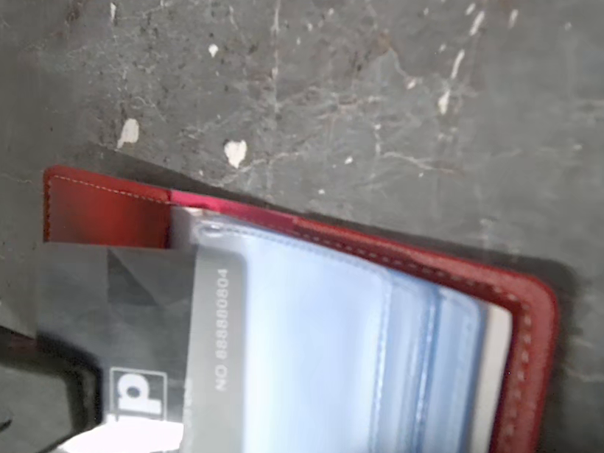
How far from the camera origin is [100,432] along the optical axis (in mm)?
130

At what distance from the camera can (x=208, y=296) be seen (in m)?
0.12

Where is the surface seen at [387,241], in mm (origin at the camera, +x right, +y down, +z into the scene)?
(17, 3, 97)

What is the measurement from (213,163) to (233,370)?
0.05 meters

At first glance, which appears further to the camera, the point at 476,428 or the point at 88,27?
the point at 88,27

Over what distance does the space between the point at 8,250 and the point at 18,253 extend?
0.01 metres

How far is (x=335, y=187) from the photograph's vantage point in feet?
0.35

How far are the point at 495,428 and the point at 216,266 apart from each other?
6.9 centimetres

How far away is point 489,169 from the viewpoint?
0.277ft

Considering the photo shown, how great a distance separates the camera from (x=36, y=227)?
21.2cm

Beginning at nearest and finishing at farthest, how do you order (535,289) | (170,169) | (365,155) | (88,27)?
1. (535,289)
2. (365,155)
3. (170,169)
4. (88,27)

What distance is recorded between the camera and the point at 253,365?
114 millimetres

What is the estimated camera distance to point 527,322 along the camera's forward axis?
0.251ft

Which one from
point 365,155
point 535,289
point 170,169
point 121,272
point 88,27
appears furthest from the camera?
point 88,27

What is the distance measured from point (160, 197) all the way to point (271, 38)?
2.01 inches

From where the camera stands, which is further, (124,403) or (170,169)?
(170,169)

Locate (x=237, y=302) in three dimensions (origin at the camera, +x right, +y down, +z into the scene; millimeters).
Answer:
(-15, 17, 116)

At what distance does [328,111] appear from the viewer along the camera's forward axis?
0.356ft

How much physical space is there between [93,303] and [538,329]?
103mm

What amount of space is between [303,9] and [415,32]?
30 millimetres

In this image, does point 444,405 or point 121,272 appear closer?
point 444,405

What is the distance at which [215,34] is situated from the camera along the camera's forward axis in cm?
13.3

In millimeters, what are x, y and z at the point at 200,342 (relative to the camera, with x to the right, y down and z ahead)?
(-24, 26, 120)
